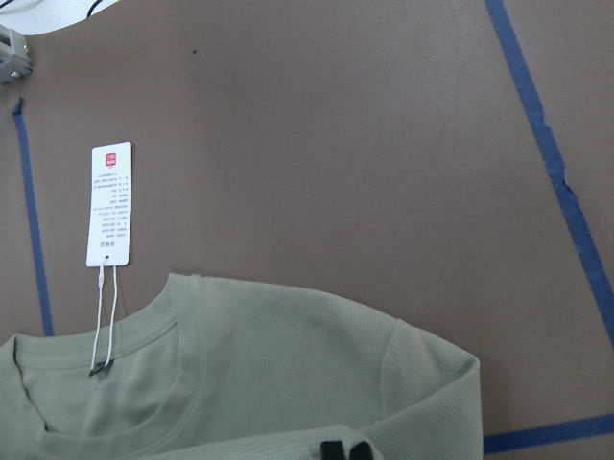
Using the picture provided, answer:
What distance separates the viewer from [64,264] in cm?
37.1

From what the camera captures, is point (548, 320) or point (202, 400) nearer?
point (548, 320)

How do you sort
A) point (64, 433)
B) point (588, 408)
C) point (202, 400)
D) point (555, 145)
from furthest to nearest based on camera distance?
point (64, 433), point (202, 400), point (555, 145), point (588, 408)

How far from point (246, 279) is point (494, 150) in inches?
7.41

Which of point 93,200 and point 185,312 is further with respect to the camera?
point 93,200

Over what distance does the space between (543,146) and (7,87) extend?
1.500 ft

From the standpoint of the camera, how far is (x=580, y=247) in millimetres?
259

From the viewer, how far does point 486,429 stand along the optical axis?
262mm

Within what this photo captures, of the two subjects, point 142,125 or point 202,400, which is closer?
point 202,400

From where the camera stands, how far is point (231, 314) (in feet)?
1.05

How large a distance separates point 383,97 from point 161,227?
0.19m

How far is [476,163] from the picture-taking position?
0.926 feet

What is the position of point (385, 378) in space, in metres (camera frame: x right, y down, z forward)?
(0.049, 0.095, 0.282)

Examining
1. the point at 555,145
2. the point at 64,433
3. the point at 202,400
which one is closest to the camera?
the point at 555,145

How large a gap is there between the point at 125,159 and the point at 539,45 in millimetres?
314

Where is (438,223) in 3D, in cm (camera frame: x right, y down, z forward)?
(8.4, -0.3, 28.5)

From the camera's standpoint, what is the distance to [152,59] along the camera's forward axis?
370mm

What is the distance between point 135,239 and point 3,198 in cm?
15.2

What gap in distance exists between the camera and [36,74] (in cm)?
40.6

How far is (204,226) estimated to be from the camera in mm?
336

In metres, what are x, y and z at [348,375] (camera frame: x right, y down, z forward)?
(0.026, 0.096, 0.290)

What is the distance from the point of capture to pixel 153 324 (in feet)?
1.10

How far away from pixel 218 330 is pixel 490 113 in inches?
9.30
